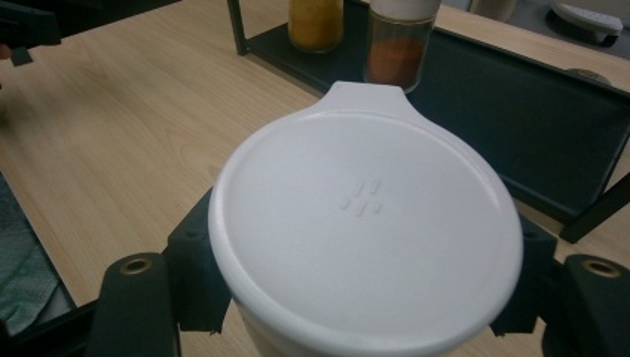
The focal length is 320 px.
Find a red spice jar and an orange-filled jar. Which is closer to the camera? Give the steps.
Red spice jar: at (401, 18), depth ≈ 28.2 cm
Orange-filled jar: at (315, 15), depth ≈ 39.7 cm
Comparison: 28.2 < 39.7
Closer to the camera: red spice jar
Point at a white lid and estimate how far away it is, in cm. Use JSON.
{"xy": [366, 238], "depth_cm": 6.9}
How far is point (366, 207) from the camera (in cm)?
7.4
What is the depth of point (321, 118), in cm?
9.4
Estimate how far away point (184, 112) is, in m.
0.41
